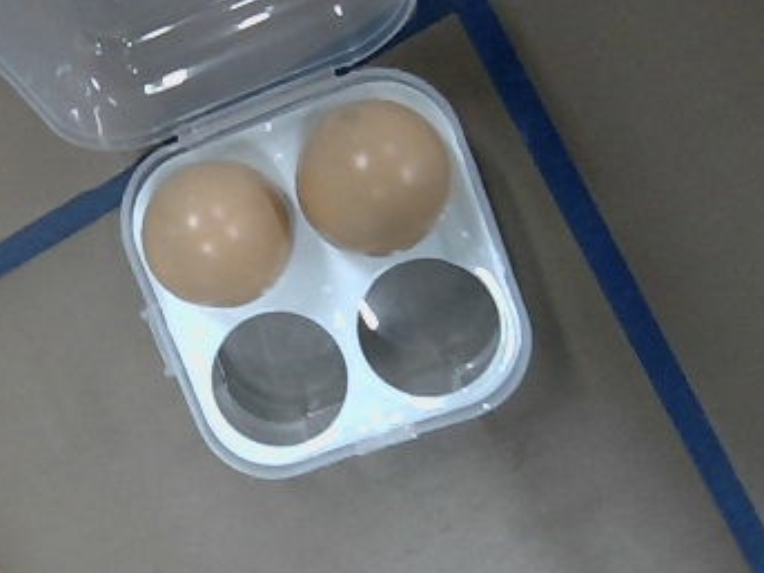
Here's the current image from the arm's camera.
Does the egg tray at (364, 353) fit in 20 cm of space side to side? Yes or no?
yes
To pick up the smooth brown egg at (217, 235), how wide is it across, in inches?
1.6
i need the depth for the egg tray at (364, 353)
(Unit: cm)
30.1
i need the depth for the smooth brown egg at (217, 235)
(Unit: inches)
10.6
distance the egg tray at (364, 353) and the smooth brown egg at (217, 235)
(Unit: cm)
6.2
